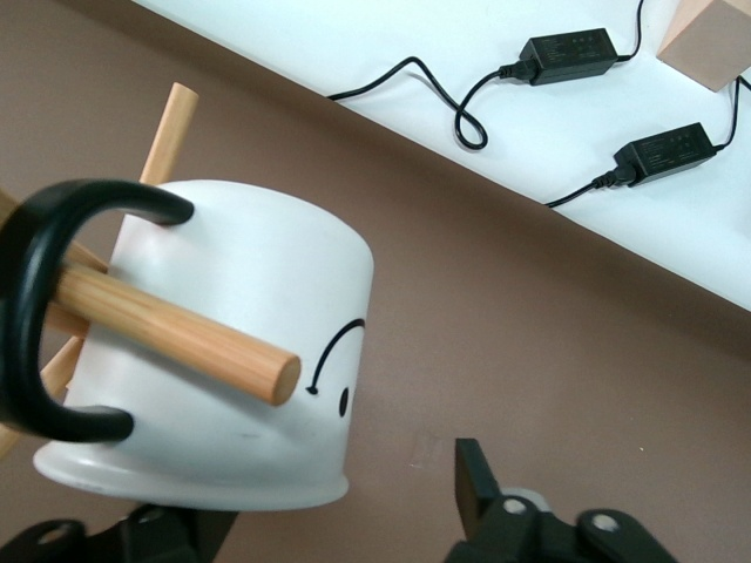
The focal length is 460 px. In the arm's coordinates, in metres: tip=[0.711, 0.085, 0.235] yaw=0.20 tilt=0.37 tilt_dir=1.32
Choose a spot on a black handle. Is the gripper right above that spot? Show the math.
Black handle: pixel (38, 233)
Where the gripper would land: (350, 458)
Gap right in the image ≈ -0.071 m
Gap up in the image ≈ 0.054 m
Image right, in the arm's axes = (cos(yaw), sin(yaw)) = (cos(0.20), sin(0.20)) = (0.980, 0.199)
Image up, in the arm's axes = (-sin(yaw), cos(yaw)) = (-0.199, 0.980)
Move = gap right * image right + gap up * image up = -0.071 * (0.980, 0.199) + 0.054 * (-0.199, 0.980) = (-0.080, 0.039) m
Goal = tip + move = (0.711, 0.085) + (-0.080, 0.039) = (0.631, 0.124) m
Distance to move = sqrt((-0.080)^2 + 0.039^2) = 0.089 m
Lined up (within 0.02 m)? 0.089 >= 0.02, so no
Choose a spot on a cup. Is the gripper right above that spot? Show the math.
Cup: pixel (262, 263)
Where the gripper would land: (350, 458)
Gap right in the image ≈ -0.030 m
Gap up in the image ≈ 0.059 m
Image right, in the arm's axes = (cos(yaw), sin(yaw)) = (cos(0.20), sin(0.20)) = (0.980, 0.199)
Image up, in the arm's axes = (-sin(yaw), cos(yaw)) = (-0.199, 0.980)
Move = gap right * image right + gap up * image up = -0.030 * (0.980, 0.199) + 0.059 * (-0.199, 0.980) = (-0.041, 0.052) m
Goal = tip + move = (0.711, 0.085) + (-0.041, 0.052) = (0.670, 0.137) m
Distance to move = sqrt((-0.041)^2 + 0.052^2) = 0.066 m
Lined up (within 0.02 m)? 0.066 >= 0.02, so no
